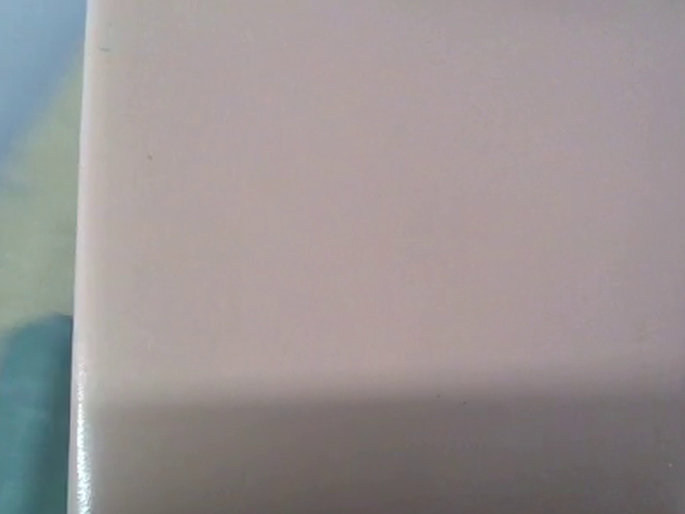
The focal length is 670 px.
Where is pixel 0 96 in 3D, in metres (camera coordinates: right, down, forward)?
(-0.320, -0.149, 0.658)

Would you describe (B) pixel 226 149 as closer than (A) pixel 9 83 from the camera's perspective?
Yes

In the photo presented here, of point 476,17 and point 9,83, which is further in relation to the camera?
point 9,83

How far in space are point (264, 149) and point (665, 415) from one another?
0.058 m

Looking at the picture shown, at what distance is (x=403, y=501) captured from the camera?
0.254ft

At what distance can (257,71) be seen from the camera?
7.9 centimetres

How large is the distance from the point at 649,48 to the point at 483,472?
5.5 centimetres

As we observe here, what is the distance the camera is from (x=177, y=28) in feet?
0.259

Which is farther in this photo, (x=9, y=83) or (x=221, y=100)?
(x=9, y=83)

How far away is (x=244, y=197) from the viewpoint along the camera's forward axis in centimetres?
7.8

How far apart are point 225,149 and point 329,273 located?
0.060ft

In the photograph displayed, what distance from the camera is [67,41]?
0.691 m

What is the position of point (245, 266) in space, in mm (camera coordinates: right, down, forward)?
(-11, 1, 78)

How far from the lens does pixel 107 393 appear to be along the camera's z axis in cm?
7.6

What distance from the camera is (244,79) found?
79 millimetres

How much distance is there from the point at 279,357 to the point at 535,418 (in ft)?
0.103

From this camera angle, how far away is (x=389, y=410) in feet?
0.256

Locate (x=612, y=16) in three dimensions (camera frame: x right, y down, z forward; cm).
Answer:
(3.2, -2.8, 8.0)

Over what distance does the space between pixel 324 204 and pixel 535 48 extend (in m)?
0.031

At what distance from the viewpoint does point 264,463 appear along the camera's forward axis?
0.252 feet
